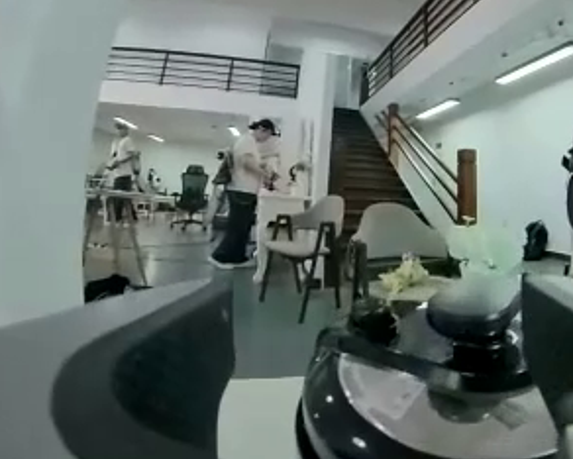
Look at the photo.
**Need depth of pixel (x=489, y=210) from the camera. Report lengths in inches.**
I'd estimate 146 in.

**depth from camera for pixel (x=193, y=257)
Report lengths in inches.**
I'd say 140 in.

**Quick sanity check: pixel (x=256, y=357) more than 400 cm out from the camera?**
No.

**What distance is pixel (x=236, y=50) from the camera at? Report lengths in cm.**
557 cm or so.

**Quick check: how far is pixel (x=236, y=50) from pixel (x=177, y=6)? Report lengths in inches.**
About 64 in, straight-line.

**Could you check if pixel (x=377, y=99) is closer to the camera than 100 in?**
No.

